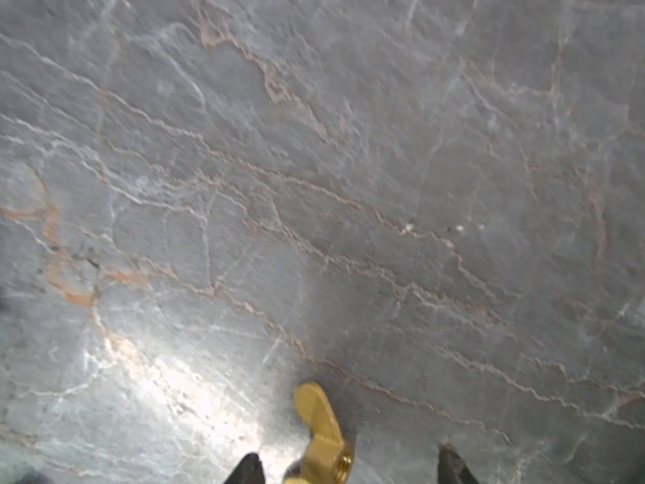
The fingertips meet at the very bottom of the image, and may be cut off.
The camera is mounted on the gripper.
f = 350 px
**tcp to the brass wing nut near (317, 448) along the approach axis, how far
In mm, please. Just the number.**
12

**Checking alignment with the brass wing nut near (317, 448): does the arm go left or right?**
left

